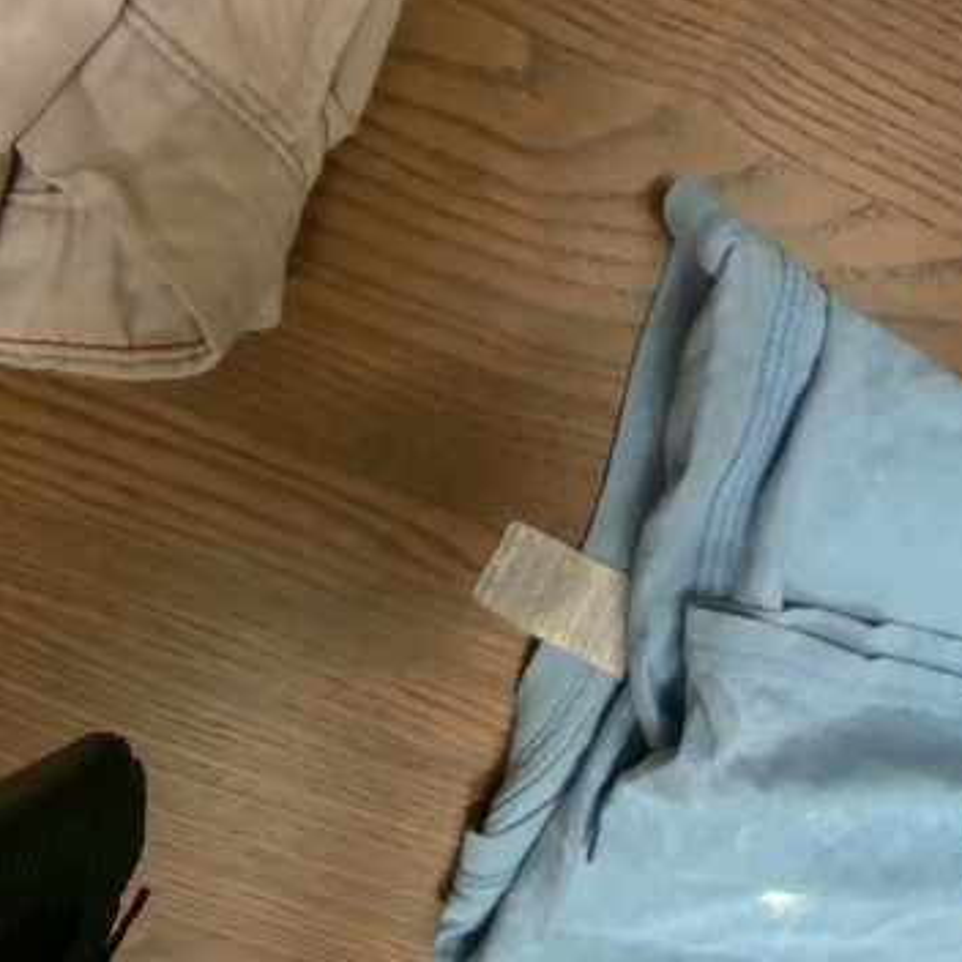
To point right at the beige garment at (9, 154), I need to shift 10.5 centimeters to the left and 5.3 centimeters up.
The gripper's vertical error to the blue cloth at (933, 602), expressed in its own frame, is 7.0 centimeters down.
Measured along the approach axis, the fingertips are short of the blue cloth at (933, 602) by 13.8 centimeters.
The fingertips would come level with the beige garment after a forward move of 10.5 centimeters.
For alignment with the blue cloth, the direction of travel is right.
